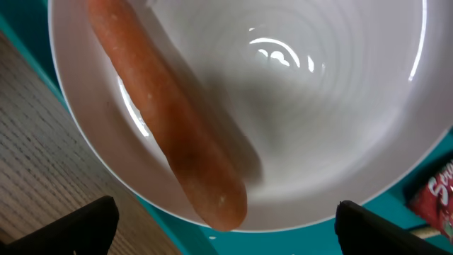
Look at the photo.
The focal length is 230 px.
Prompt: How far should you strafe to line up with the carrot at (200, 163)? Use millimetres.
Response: 12 mm left

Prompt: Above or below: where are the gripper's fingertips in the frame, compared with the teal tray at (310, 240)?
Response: above

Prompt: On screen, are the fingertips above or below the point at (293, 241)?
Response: above

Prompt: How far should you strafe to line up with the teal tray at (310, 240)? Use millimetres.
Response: 66 mm right

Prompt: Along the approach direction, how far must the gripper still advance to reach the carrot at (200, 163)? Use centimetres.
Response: approx. 2.1 cm

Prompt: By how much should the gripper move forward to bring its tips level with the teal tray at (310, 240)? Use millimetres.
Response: approx. 52 mm

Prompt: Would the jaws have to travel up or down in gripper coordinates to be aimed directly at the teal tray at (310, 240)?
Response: down

